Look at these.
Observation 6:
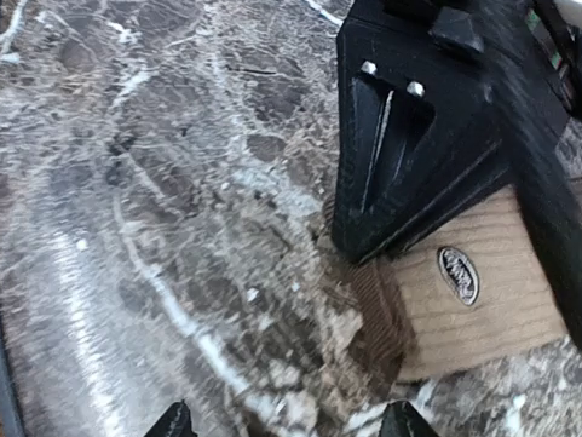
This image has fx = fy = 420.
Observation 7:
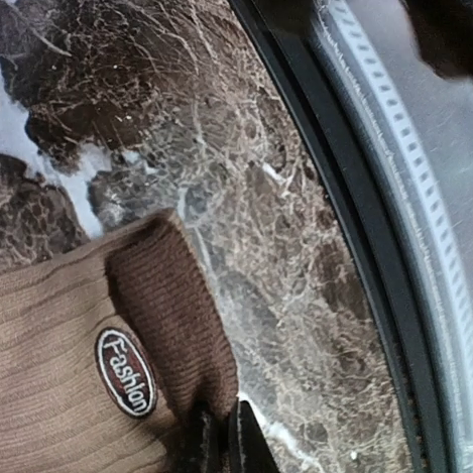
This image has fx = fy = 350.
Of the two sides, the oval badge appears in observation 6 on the right.
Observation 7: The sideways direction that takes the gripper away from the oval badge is right.
